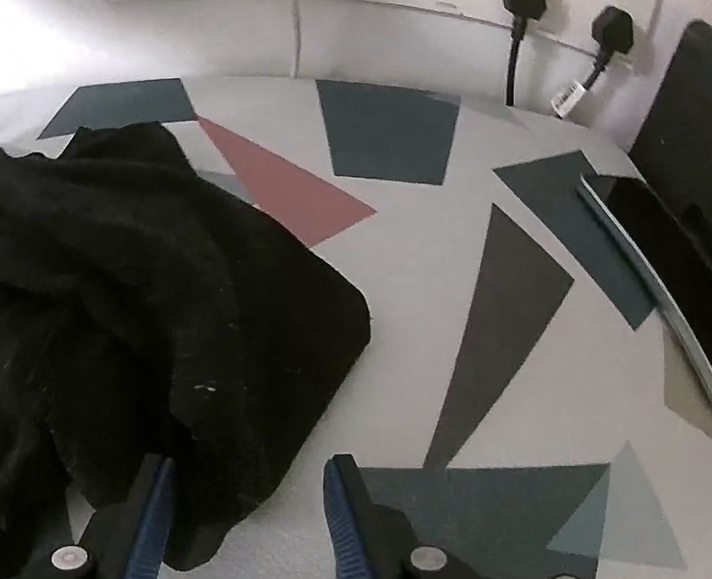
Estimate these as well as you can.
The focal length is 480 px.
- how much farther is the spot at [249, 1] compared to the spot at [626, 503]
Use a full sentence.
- Compared with the spot at [626, 503], the spot at [249, 1] is farther from the lens by 12.3 cm.
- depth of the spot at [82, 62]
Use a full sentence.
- Seen from the camera, the spot at [82, 62] lies at a depth of 29.6 cm.
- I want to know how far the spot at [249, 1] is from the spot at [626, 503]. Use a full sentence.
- The Euclidean distance from the spot at [249, 1] to the spot at [626, 503] measures 36.2 cm.
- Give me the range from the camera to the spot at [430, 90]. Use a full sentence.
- The spot at [430, 90] is at a depth of 36.1 cm.
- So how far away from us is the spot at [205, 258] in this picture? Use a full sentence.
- The spot at [205, 258] sits 16.0 cm from the camera.
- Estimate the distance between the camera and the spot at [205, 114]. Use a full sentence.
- The depth of the spot at [205, 114] is 28.3 cm.
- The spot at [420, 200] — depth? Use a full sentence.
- The camera is separated from the spot at [420, 200] by 25.6 cm.
